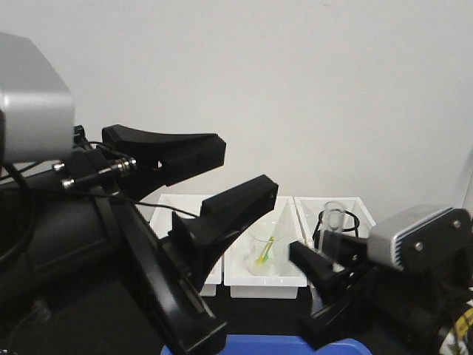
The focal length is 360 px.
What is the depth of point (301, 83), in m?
0.812
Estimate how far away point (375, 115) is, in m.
0.846
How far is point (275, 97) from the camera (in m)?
0.827
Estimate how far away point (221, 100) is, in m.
0.833
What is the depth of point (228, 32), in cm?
77.0
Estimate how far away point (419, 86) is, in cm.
81.2
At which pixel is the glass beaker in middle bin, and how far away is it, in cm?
(265, 263), 80.1 cm
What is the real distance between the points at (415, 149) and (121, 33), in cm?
72.6
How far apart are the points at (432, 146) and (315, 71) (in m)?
0.343
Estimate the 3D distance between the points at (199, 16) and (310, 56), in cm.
25.2
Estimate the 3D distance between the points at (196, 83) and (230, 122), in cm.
11.6
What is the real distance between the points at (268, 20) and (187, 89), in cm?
22.8
